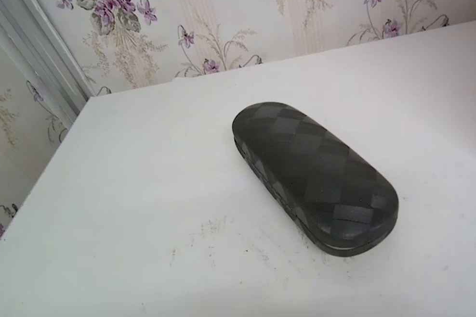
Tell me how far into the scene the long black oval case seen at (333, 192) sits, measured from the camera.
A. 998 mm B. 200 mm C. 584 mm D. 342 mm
B.
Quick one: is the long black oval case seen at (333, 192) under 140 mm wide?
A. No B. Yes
B.
